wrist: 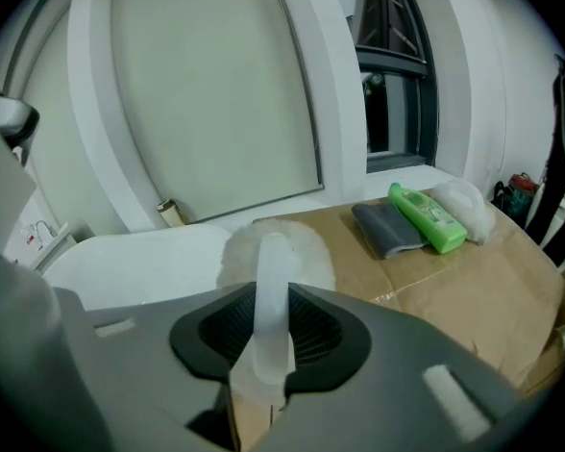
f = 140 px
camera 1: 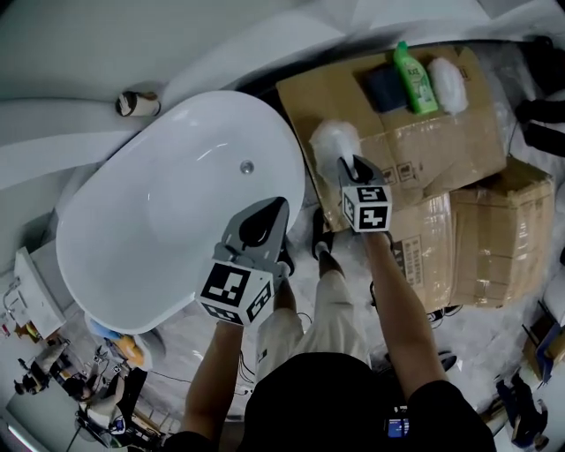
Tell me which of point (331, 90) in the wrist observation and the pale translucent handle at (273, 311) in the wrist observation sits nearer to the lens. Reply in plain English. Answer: Closer: the pale translucent handle at (273, 311) in the wrist observation
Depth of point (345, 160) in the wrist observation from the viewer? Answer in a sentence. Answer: The camera is 0.418 meters from point (345, 160) in the wrist observation.
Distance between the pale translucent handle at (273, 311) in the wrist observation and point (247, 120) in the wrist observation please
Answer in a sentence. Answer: The distance is about 0.589 meters.
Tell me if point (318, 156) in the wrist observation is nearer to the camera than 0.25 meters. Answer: no
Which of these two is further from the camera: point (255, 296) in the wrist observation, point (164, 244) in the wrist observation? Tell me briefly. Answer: Probably point (164, 244) in the wrist observation.
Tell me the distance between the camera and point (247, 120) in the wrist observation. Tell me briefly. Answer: Approximately 0.454 meters.
